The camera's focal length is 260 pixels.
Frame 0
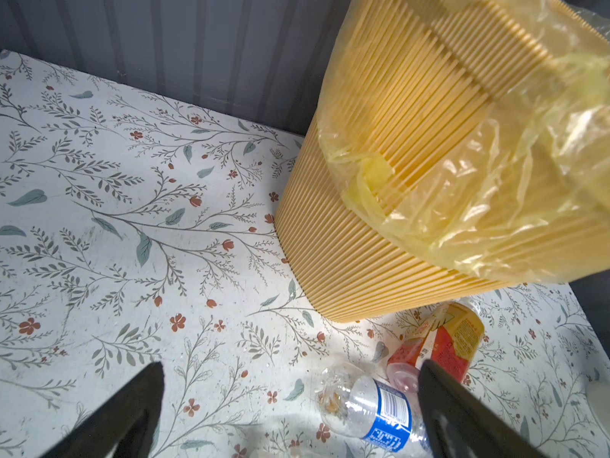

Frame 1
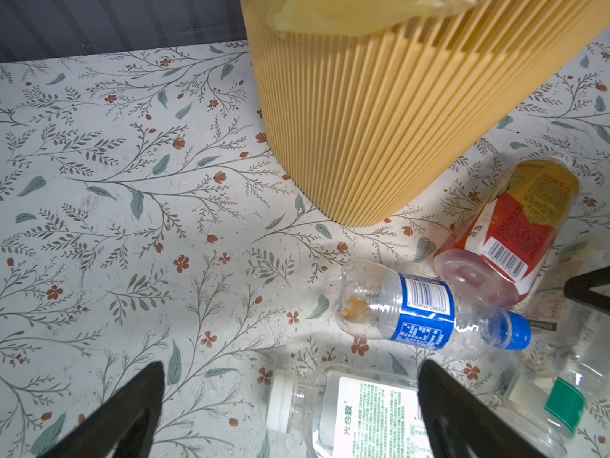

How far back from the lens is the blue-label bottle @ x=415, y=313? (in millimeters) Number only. 206
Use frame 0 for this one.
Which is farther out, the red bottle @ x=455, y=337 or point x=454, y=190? red bottle @ x=455, y=337
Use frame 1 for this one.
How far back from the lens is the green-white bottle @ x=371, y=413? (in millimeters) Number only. 195
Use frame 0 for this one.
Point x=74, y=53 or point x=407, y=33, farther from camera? point x=74, y=53
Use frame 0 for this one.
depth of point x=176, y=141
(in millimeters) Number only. 376
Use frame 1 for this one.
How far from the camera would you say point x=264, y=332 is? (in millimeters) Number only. 248
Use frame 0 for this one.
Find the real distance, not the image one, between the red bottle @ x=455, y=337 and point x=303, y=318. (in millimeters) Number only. 192
